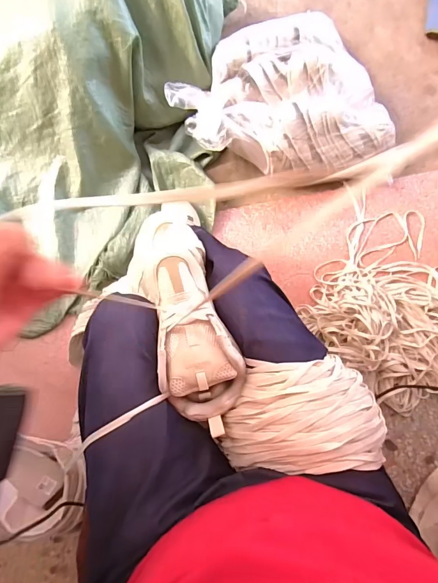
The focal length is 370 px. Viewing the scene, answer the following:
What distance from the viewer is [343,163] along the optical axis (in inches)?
34.20

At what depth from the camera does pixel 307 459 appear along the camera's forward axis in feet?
1.30

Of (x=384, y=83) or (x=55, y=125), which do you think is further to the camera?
(x=384, y=83)

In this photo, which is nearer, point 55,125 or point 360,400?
point 360,400

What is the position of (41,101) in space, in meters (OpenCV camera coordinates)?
(-0.385, -0.412, 0.796)

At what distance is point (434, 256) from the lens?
0.93 meters

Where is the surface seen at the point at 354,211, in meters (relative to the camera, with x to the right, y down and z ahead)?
(0.343, -0.202, 0.929)

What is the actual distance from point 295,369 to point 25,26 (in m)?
0.84

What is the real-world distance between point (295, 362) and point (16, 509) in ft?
1.76

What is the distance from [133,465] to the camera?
39.9 centimetres

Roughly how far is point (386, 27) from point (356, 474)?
3.875ft

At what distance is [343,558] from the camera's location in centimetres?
24.9

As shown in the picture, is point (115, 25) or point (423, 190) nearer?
point (115, 25)

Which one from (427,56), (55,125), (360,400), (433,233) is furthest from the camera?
(427,56)

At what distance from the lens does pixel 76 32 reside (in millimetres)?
733

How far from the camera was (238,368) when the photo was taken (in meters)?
0.43

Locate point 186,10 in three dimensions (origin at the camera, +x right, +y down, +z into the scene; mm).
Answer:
(-70, -596, 779)

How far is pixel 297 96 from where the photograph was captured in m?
0.86

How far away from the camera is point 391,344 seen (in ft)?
2.69

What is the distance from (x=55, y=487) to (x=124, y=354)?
0.36m

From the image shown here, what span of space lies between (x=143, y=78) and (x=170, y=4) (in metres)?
0.15

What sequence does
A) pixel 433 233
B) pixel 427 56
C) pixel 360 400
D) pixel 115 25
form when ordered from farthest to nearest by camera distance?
pixel 427 56 → pixel 433 233 → pixel 115 25 → pixel 360 400

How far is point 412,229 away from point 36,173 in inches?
36.68
